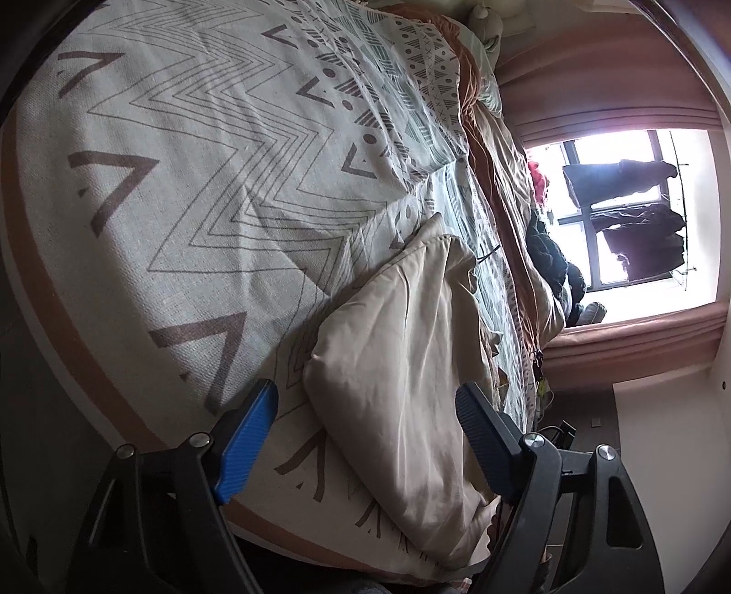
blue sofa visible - nope
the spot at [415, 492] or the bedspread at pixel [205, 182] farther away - the spot at [415, 492]
